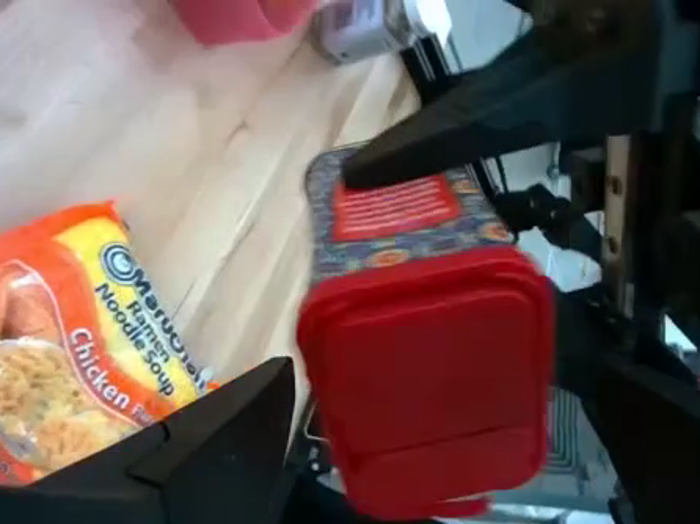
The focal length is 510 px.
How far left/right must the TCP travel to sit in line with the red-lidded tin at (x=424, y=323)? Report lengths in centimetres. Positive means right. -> -0.6
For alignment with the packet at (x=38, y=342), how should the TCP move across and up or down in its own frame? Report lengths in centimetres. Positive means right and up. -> (-17.2, -4.5)
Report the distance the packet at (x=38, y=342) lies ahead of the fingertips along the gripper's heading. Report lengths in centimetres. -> 10.6
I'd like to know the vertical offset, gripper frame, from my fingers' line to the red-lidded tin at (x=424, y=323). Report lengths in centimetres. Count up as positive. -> 1.7
